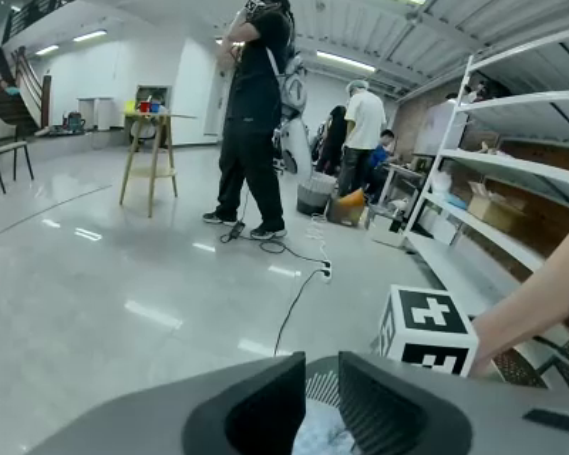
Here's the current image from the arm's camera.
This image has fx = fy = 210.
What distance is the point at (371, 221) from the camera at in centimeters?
210 cm
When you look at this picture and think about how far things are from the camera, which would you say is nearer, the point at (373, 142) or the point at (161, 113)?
The point at (161, 113)
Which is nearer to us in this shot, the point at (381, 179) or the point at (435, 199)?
The point at (435, 199)
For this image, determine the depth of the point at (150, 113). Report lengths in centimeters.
134 cm
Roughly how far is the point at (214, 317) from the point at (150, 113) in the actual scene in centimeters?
143 cm
